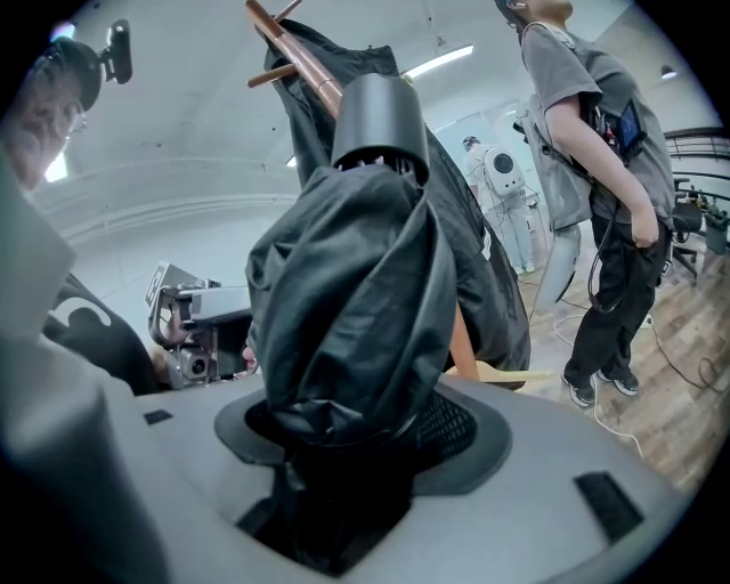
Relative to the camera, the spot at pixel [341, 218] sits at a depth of 0.060 m.
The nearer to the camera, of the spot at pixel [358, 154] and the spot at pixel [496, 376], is the spot at pixel [358, 154].
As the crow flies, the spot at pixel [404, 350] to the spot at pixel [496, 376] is 0.347 m.
